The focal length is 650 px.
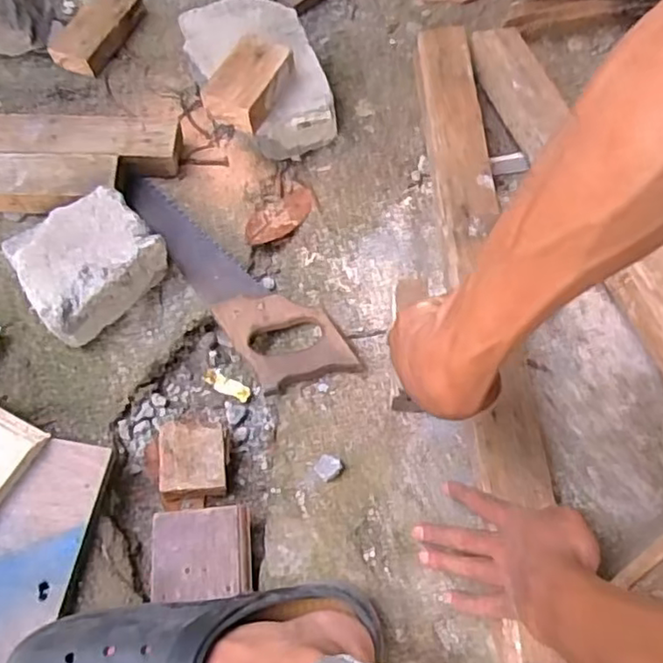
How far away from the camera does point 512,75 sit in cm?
76.0

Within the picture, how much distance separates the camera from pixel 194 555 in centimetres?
56.0

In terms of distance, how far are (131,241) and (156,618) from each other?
0.339m

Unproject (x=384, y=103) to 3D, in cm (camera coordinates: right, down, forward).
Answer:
(6.6, -28.3, 80.2)

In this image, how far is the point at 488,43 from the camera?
2.589 ft

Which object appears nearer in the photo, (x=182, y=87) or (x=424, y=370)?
(x=424, y=370)

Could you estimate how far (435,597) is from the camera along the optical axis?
557mm

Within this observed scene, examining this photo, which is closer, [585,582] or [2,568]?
[585,582]

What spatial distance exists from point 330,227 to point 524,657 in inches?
17.89

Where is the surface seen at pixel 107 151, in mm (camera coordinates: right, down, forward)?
(-249, -199, 717)

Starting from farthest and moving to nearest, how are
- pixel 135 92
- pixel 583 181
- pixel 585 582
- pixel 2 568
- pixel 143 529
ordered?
1. pixel 135 92
2. pixel 143 529
3. pixel 2 568
4. pixel 585 582
5. pixel 583 181

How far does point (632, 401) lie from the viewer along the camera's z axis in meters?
0.643

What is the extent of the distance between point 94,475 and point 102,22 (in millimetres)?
559

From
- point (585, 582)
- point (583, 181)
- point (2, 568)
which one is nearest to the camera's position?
point (583, 181)

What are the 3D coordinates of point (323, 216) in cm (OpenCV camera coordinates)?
(-0.9, -12.9, 72.8)

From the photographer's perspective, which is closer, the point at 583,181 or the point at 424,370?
the point at 583,181

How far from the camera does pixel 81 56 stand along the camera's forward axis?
775mm

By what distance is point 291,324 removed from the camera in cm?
66.1

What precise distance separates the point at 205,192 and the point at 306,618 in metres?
0.474

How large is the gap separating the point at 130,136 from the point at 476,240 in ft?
1.305

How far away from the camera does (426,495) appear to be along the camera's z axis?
23.33 inches

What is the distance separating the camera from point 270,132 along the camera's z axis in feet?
2.322

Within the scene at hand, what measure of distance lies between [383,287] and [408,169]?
0.170 m
